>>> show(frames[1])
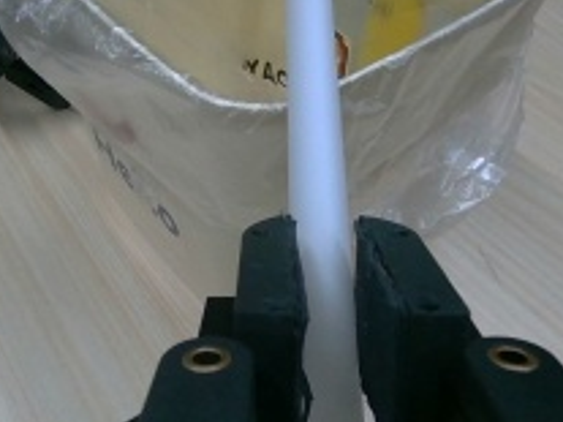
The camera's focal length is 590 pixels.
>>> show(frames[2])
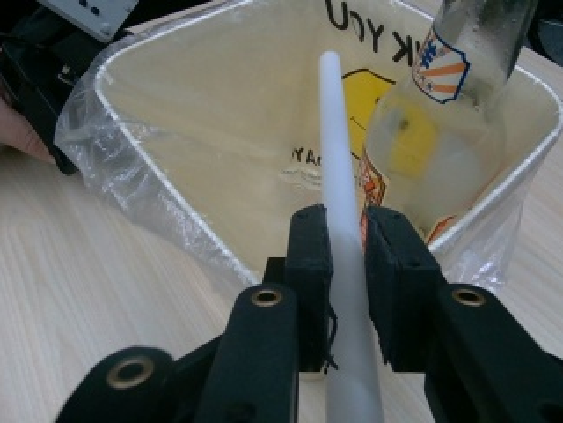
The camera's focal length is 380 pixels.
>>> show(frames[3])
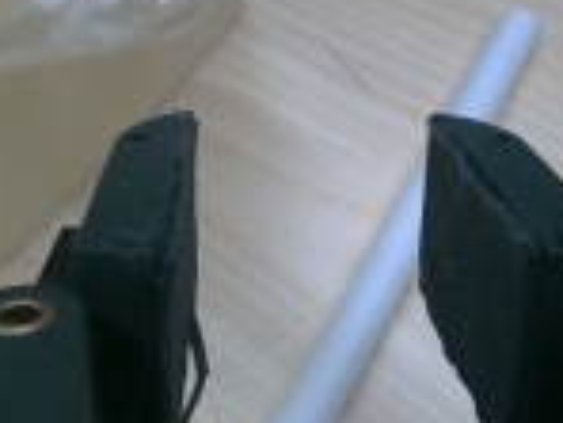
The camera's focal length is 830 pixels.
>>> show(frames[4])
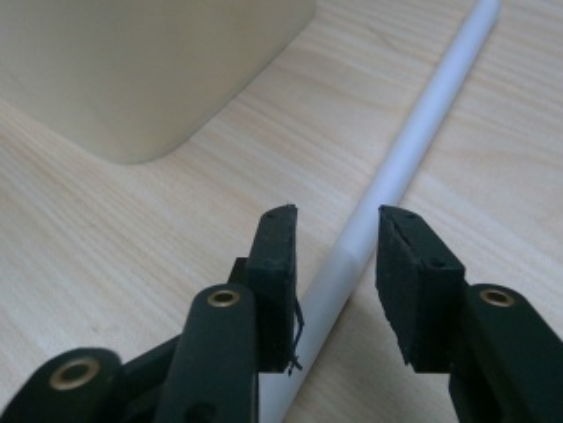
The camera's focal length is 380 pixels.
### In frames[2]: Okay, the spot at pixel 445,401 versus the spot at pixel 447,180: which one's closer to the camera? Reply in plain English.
It looks like the spot at pixel 445,401 is nearer.

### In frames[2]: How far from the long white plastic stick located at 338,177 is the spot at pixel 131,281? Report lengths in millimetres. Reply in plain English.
My estimate is 193 millimeters.

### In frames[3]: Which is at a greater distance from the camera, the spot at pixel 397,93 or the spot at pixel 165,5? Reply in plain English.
The more distant is the spot at pixel 397,93.

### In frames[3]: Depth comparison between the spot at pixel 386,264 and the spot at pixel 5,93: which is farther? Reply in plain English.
It would be the spot at pixel 386,264.

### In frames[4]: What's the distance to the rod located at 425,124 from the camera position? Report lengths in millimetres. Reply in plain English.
Looks like 147 millimeters.

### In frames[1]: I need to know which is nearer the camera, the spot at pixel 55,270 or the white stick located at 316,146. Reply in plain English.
The white stick located at 316,146 is the nearer one.

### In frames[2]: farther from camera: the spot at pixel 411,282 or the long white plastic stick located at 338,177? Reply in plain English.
The long white plastic stick located at 338,177, I'd say.

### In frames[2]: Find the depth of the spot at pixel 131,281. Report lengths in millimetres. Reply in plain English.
Roughly 270 millimeters from the viewpoint.

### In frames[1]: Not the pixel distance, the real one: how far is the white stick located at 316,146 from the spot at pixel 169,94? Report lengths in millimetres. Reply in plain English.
Close to 51 millimeters.

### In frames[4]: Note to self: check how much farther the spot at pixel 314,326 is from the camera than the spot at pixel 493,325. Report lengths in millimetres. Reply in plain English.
Approximately 52 millimeters.

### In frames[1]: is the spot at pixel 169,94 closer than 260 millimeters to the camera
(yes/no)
yes

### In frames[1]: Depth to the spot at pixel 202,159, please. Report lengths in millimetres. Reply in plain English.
Depth: 174 millimeters.

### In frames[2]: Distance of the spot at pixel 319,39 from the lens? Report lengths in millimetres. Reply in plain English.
239 millimeters.

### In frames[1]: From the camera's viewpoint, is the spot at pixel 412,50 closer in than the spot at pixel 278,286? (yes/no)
no

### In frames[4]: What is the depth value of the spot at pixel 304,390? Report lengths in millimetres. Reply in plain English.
Maybe 109 millimeters.

